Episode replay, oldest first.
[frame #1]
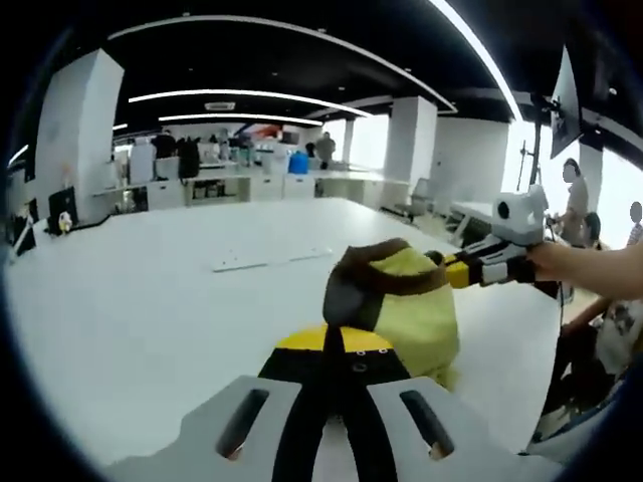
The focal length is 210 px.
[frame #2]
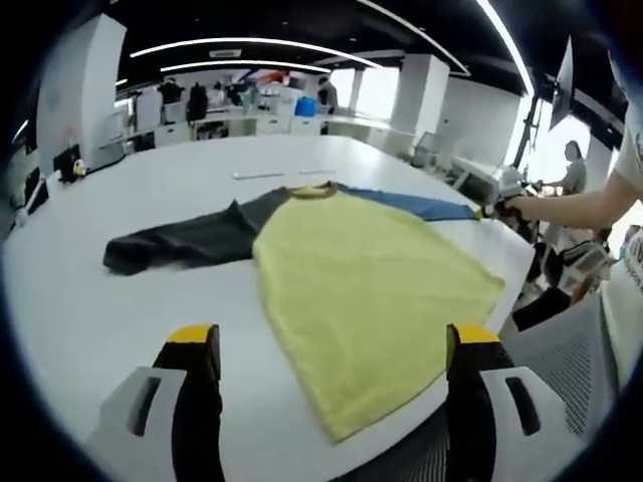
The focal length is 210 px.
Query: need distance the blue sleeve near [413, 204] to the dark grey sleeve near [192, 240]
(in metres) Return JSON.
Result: {"value_m": 0.48}
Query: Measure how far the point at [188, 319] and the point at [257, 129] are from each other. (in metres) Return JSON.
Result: {"value_m": 2.37}
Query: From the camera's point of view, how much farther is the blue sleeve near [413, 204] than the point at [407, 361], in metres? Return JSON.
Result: {"value_m": 0.31}
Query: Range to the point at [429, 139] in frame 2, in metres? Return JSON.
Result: {"value_m": 2.96}
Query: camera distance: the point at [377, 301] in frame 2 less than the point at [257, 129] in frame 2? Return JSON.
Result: {"value": true}
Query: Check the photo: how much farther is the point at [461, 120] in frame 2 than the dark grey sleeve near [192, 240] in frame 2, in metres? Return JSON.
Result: {"value_m": 3.24}
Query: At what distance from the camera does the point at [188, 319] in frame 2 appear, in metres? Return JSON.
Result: {"value_m": 0.19}
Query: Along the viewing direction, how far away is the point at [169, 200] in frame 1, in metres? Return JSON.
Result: {"value_m": 1.76}
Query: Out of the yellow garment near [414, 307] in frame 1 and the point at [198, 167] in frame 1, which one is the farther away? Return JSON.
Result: {"value": "point at [198, 167] in frame 1"}
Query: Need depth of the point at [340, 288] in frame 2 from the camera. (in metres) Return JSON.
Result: {"value_m": 0.26}
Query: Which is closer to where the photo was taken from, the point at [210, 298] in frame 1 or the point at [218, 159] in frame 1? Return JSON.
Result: {"value": "point at [210, 298] in frame 1"}
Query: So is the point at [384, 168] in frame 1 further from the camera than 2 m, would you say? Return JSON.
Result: {"value": true}
